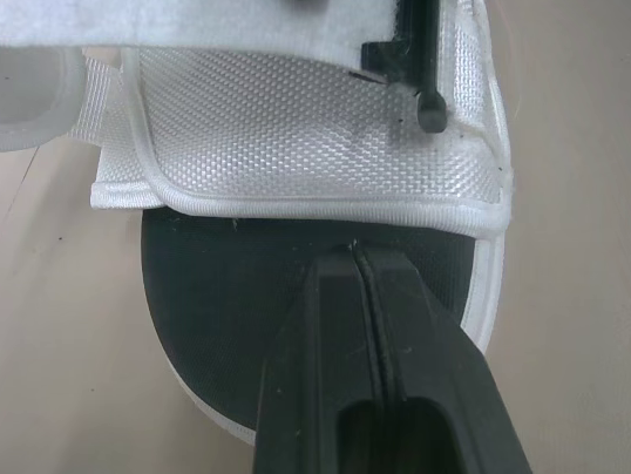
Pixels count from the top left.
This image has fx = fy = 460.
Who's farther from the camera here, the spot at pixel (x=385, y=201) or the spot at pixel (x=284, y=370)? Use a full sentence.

Looking at the spot at pixel (x=385, y=201) and the spot at pixel (x=284, y=370), the one further back is the spot at pixel (x=385, y=201).

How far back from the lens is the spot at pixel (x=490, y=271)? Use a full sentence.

The estimated depth of the spot at pixel (x=490, y=271) from the camera is 3.8 in.

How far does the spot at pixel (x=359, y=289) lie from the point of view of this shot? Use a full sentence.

Measured from the camera, the spot at pixel (x=359, y=289) is 2.7 in away.

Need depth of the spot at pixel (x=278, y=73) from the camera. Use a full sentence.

The distance between the lens and the spot at pixel (x=278, y=73) is 3.8 in.

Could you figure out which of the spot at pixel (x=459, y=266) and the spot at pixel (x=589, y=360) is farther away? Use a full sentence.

In terms of distance to the camera, between the spot at pixel (x=459, y=266) and the spot at pixel (x=589, y=360) the larger belongs to the spot at pixel (x=589, y=360).

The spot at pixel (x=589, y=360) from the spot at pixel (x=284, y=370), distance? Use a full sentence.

The 3D distance between the spot at pixel (x=589, y=360) and the spot at pixel (x=284, y=370) comes to 3.7 in.

